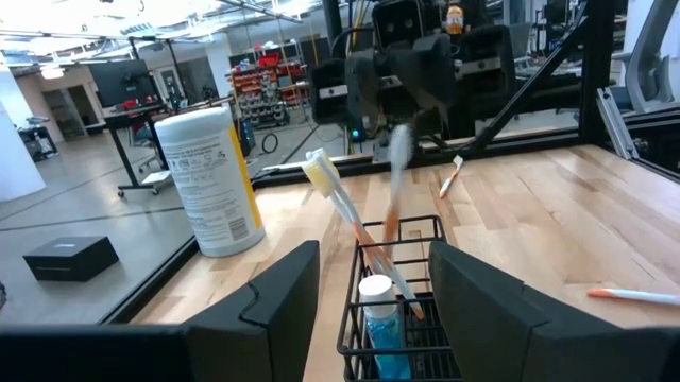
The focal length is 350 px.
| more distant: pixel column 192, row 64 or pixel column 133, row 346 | pixel column 192, row 64 |
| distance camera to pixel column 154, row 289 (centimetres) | 46 |
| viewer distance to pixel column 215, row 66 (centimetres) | 433 |
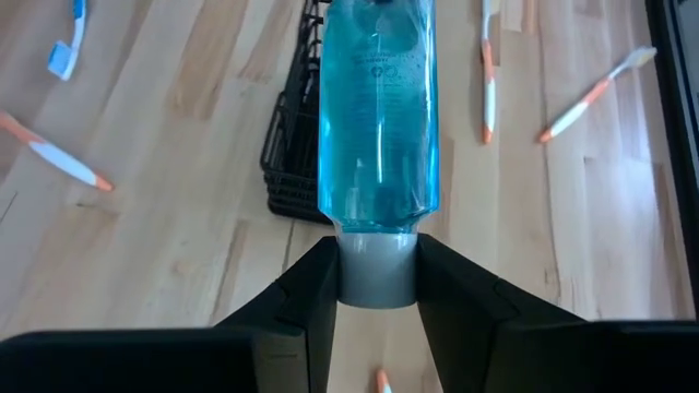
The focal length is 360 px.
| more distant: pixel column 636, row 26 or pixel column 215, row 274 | pixel column 636, row 26 |
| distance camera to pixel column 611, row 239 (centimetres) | 32 |
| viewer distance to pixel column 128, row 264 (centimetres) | 26 |
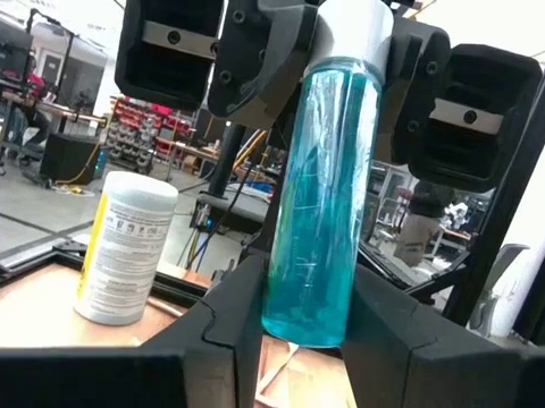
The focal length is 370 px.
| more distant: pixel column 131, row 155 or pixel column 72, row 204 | pixel column 131, row 155 |
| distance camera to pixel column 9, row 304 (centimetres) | 48 |
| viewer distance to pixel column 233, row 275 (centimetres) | 9 |
